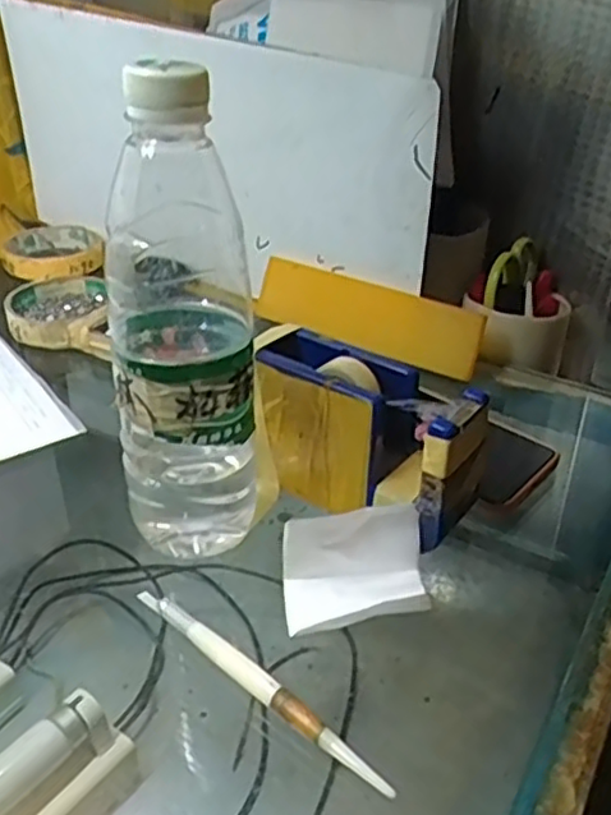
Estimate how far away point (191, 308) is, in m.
0.326
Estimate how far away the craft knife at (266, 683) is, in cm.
32.2
